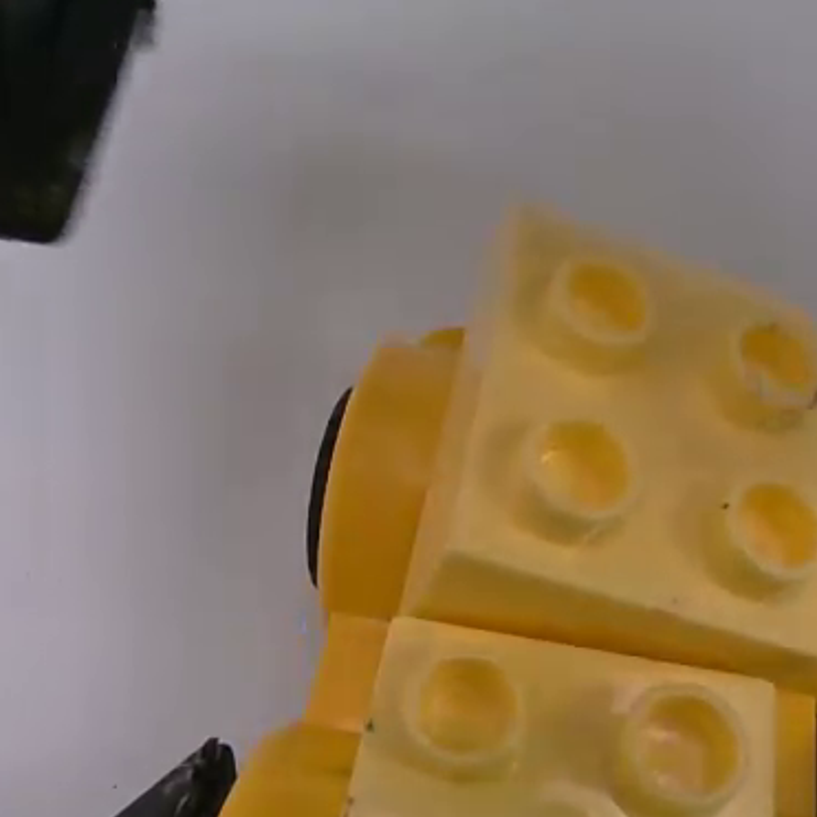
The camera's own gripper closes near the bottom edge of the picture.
I need to move sideways to line up with the block at (x=560, y=811), and the move is 0.2 inches to the right.
